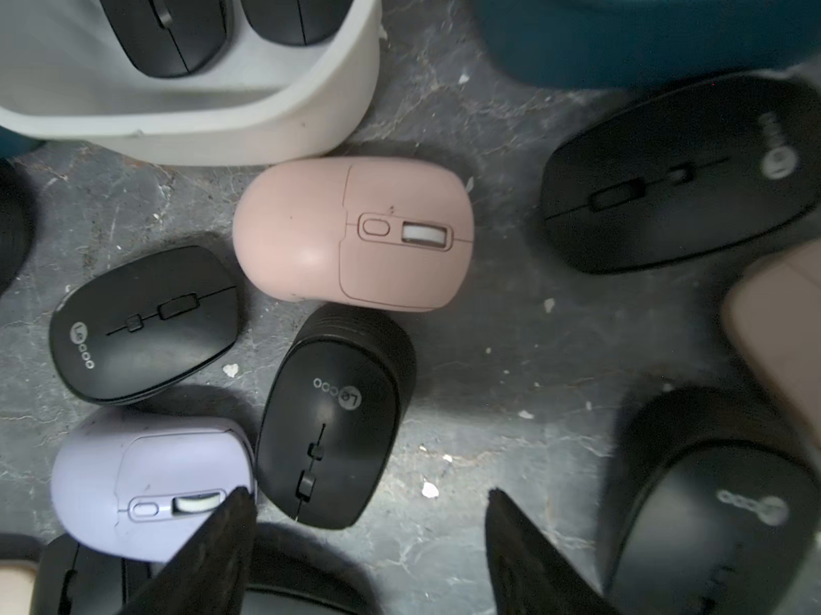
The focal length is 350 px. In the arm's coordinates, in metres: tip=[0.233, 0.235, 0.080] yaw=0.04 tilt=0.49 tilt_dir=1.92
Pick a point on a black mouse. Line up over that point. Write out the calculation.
Black mouse: at (707, 165)
Spot straight below the gripper: (393, 442)
Error right in the picture ≈ 0.108 m
Error up in the picture ≈ 0.098 m
Picture right, in the arm's axes = (cos(yaw), sin(yaw)) = (cos(0.04), sin(0.04)) = (0.999, 0.040)
Picture up, in the arm's axes = (-sin(yaw), cos(yaw)) = (-0.040, 0.999)
Move = error right × picture right + error up × picture up = 0.108 × (0.999, 0.040) + 0.098 × (-0.040, 0.999) = (0.104, 0.102) m
New position = tip + move = (0.233, 0.235) + (0.104, 0.102) = (0.337, 0.337) m
Length of the move = √(0.104² + 0.102²) = 0.146 m
Already lined up (within 0.02 m)? 0.146 ≥ 0.02, so no
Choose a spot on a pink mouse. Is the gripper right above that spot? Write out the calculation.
Pink mouse: at (355, 231)
Spot straight below the gripper: (393, 442)
Error right in the picture ≈ -0.014 m
Error up in the picture ≈ 0.078 m
Picture right, in the arm's axes = (cos(yaw), sin(yaw)) = (cos(0.04), sin(0.04)) = (0.999, 0.040)
Picture up, in the arm's axes = (-sin(yaw), cos(yaw)) = (-0.040, 0.999)
Move = error right × picture right + error up × picture up = -0.014 × (0.999, 0.040) + 0.078 × (-0.040, 0.999) = (-0.017, 0.077) m
New position = tip + move = (0.233, 0.235) + (-0.017, 0.077) = (0.216, 0.312) m
Length of the move = √((-0.017)² + 0.077²) = 0.079 m
Lined up (within 0.02 m)? 0.079 ≥ 0.02, so no
